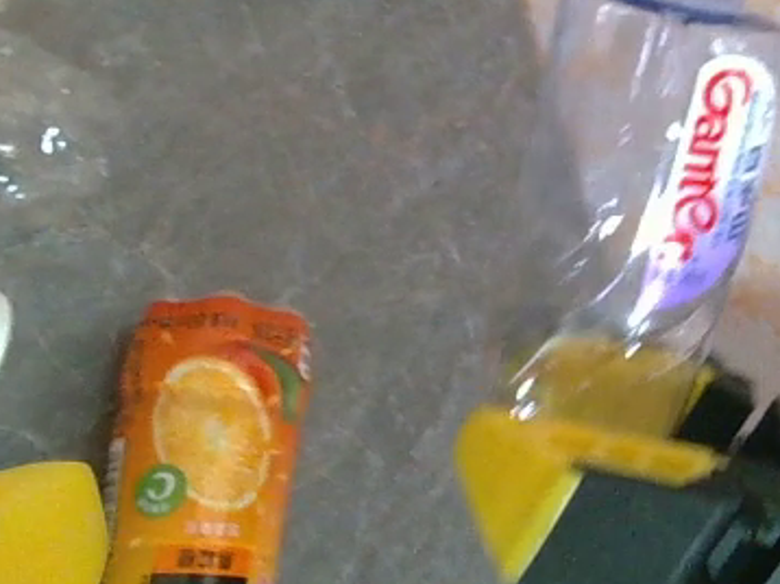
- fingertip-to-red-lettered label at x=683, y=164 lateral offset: Right 3.6 centimeters
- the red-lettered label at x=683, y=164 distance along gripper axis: 10.3 centimeters
